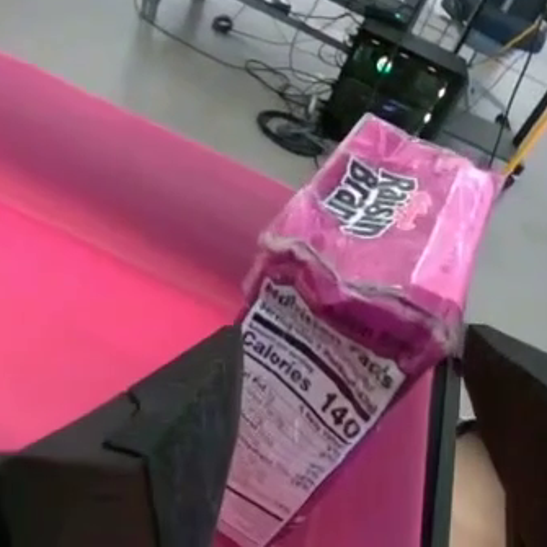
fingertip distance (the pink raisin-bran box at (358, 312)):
1.0 cm
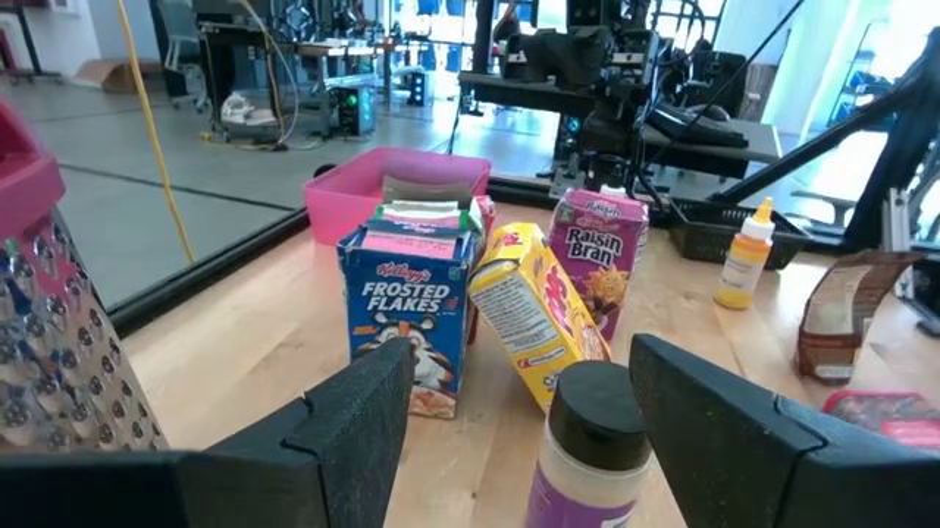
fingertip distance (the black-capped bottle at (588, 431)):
8.7 cm
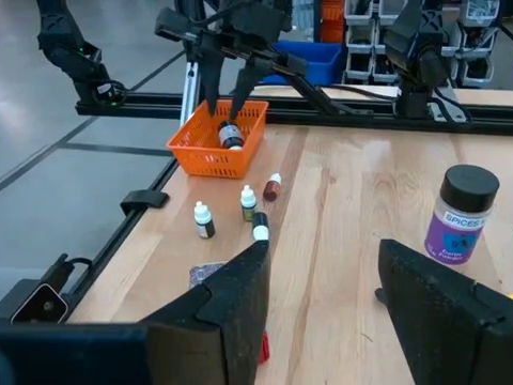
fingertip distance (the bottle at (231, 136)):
44.5 cm
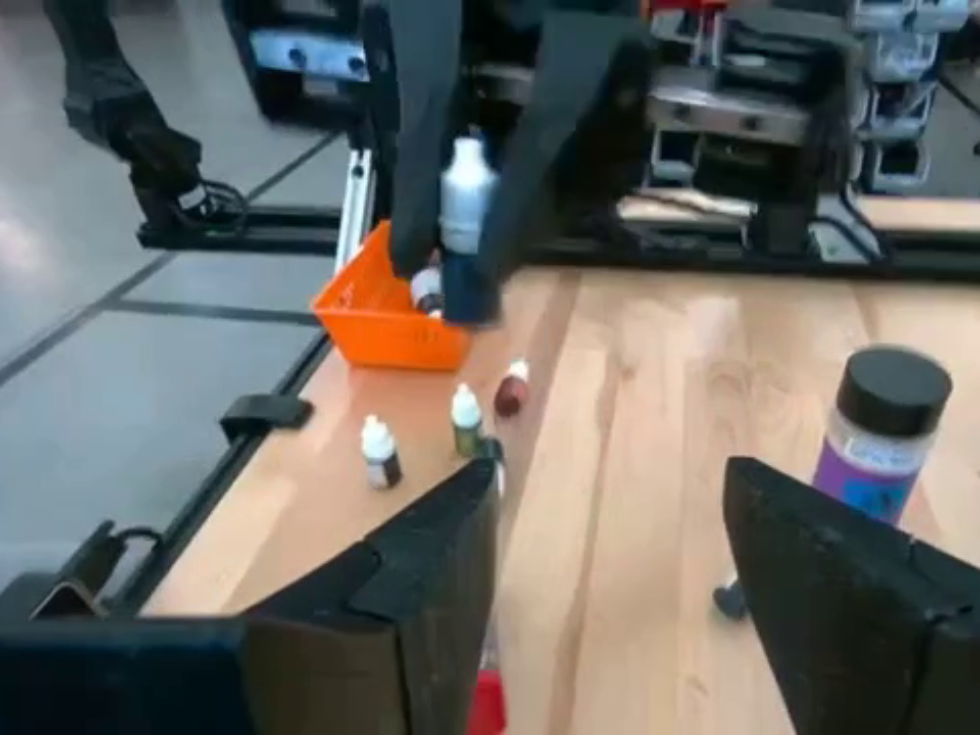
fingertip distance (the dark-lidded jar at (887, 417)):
22.9 cm
